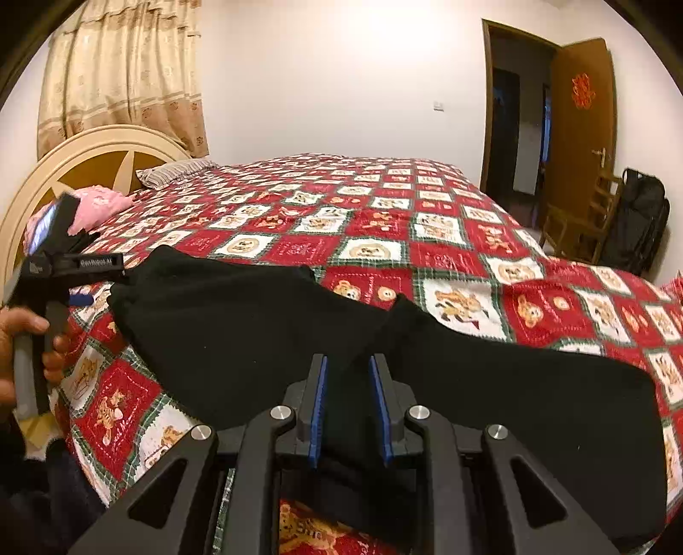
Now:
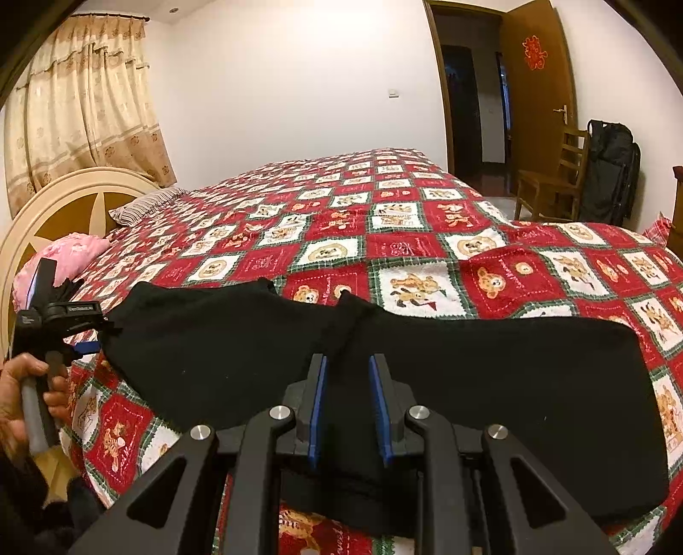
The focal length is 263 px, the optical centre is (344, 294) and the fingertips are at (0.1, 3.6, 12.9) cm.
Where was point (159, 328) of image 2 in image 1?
[182, 296]
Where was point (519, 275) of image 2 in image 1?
[557, 309]
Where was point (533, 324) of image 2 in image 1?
[570, 356]
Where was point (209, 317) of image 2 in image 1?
[241, 295]
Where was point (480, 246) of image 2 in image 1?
[519, 273]
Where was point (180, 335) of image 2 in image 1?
[206, 308]
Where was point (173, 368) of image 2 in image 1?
[194, 343]
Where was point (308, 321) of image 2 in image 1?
[353, 318]
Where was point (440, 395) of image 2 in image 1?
[469, 408]
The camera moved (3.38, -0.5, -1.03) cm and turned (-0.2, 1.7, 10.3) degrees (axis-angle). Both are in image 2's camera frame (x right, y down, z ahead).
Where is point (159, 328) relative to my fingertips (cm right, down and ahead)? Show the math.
In image 1: (182, 296)
Lens distortion: too large to triangulate
Estimated depth ≈ 23.3 cm
Right of the camera ≈ -20.1 cm
Down from the camera ≈ 3.7 cm
Offset = (right, down, depth) − fingertips = (-20.1, 3.7, 23.3) − (0.1, 3.6, 12.9) = (-20.2, 0.1, 10.4) cm
Would closing now pinch that exact spot? no
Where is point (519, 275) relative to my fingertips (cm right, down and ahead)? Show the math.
In image 1: (557, 309)
Lens distortion: too large to triangulate
Estimated depth ≈ 21.2 cm
Right of the camera ≈ 16.9 cm
Down from the camera ≈ -1.8 cm
Offset = (right, down, depth) − fingertips = (16.9, -1.8, 21.2) − (0.1, 3.6, 12.9) = (16.8, -5.4, 8.3) cm
Would closing now pinch that exact spot? no
